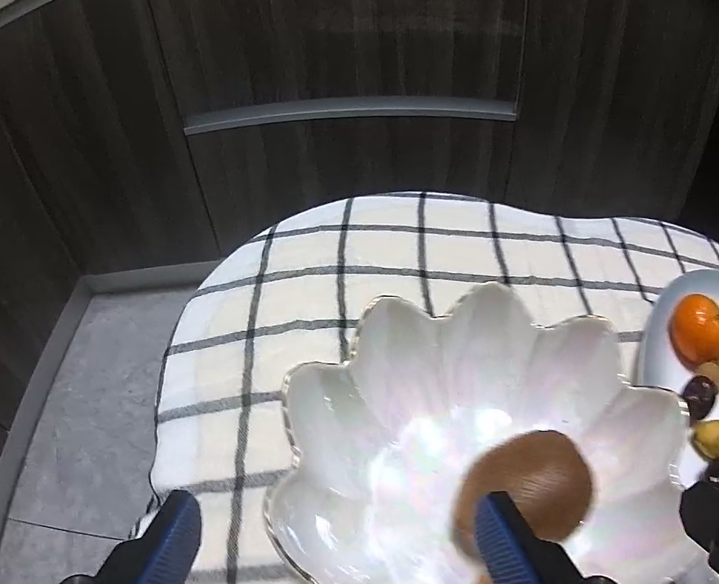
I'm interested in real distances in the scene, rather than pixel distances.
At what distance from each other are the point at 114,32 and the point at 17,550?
3.183 ft

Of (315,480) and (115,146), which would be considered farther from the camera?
(115,146)

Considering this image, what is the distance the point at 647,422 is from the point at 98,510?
853 millimetres

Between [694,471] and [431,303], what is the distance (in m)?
0.21

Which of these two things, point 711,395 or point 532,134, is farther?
point 532,134

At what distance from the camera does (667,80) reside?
0.64 meters

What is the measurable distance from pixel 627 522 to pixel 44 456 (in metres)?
1.00

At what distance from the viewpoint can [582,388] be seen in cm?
21.9

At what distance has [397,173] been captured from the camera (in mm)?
838

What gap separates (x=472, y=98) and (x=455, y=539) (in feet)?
2.38

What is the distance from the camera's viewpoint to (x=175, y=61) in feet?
2.17

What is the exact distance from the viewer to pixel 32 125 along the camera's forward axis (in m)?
0.69

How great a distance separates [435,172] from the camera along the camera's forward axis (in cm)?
83.5

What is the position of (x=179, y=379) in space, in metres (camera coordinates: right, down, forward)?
(-0.115, 0.053, 0.271)

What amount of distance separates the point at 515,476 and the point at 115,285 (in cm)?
109.6

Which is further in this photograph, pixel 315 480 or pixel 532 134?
pixel 532 134

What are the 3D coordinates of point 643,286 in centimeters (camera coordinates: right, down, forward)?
(23.3, -1.5, 32.2)

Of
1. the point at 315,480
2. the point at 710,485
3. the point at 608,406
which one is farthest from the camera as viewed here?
the point at 608,406

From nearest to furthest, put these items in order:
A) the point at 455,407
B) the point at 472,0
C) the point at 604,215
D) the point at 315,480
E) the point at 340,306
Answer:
1. the point at 315,480
2. the point at 455,407
3. the point at 340,306
4. the point at 472,0
5. the point at 604,215

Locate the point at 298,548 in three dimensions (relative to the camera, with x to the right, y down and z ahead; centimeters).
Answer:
(-2.2, 9.1, 14.3)

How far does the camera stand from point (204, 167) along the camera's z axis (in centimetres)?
81.5

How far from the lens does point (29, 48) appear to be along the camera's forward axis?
22.89 inches

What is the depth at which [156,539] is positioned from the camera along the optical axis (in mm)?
78
